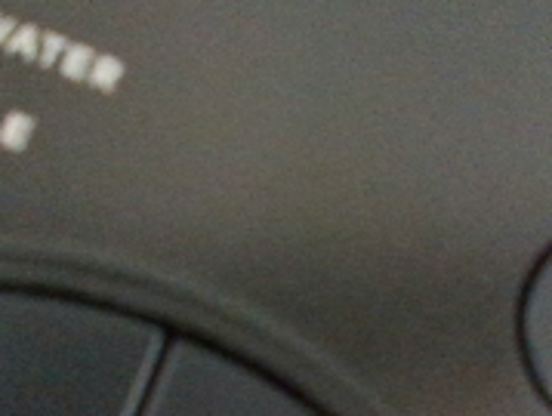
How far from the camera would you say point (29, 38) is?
5.2 cm

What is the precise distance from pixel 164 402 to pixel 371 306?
12mm

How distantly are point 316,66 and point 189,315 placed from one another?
0.052 feet

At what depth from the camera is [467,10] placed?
2.16 inches

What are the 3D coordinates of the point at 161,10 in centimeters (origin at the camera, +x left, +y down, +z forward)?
(0.6, -1.1, 5.3)

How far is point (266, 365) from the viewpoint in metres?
0.050

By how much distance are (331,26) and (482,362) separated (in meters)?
0.021

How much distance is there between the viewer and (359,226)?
5.2 cm

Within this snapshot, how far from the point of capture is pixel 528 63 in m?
0.055

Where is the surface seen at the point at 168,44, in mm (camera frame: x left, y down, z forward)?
(6, -9, 53)

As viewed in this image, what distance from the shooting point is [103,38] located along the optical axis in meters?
0.053

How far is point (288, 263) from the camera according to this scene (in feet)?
0.169

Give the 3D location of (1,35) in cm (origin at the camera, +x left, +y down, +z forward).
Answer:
(1.5, -0.9, 5.2)

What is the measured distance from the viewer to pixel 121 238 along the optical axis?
0.051 m

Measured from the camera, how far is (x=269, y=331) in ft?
0.166

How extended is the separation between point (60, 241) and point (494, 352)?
25mm
